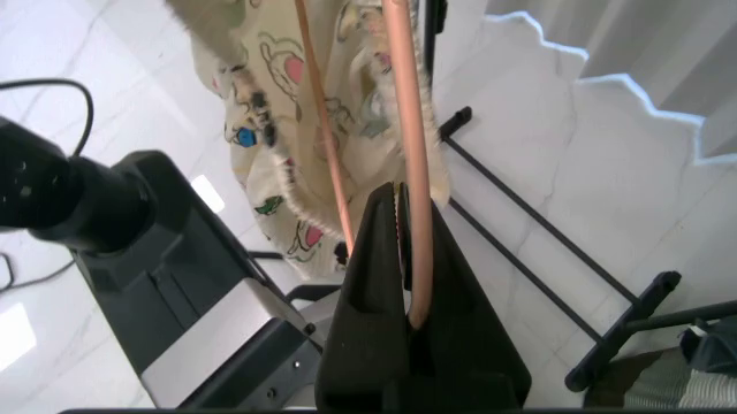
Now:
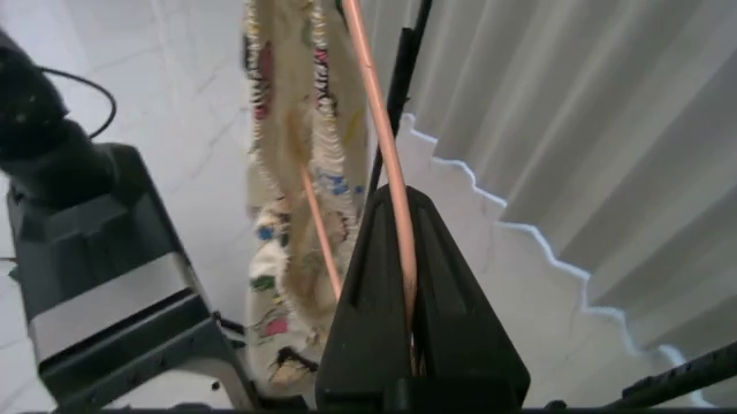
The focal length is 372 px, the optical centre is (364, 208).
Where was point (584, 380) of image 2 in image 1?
[699, 242]
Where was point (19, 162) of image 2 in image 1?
[55, 227]
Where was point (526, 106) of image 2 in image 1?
out of view
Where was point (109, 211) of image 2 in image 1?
[164, 241]
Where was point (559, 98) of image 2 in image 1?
out of view
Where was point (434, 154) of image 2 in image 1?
[489, 10]
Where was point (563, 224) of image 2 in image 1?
[667, 65]
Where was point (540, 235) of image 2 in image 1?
[634, 83]
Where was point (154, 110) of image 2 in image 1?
[169, 50]
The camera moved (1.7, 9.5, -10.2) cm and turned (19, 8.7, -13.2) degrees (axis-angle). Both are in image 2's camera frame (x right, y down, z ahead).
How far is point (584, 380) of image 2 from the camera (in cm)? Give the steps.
In image 1: (699, 242)
Lens distortion: too large to triangulate
Depth by eye ≈ 109.0 cm
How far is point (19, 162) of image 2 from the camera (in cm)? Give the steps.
In image 1: (55, 227)
Lens distortion: small
With the camera's turn undone = (55, 227) rotated by (-19, -8.7, 13.2) degrees = (-84, 273)
Shift in y = 273 - 162 = 111 px
Pixels from centre = 273 - 208 = 65 px
Depth = (focal length · move down - pixels from centre · move ahead) / shift = (372 · 9.5 - 65 · (-10.2)) / 111 = (3534 - (-663)) / 111 = 4197 / 111 = 37.8 cm
